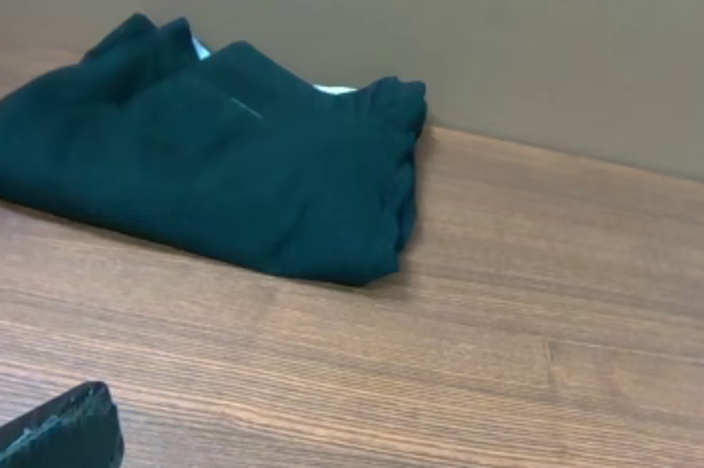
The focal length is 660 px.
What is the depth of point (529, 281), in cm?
44.4
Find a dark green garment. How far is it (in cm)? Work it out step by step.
Location: (194, 154)
Edges: (15, 91), (413, 196)
Apparent span = √((413 - 15)² + (196 - 91)²) = 412 px
Real span ≈ 27.3 cm
Distance from the camera = focal length × real span / apparent span = 660 × 27.3 / 412 = 43.7 cm
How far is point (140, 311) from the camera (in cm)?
34.3
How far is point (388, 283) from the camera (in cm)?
41.0
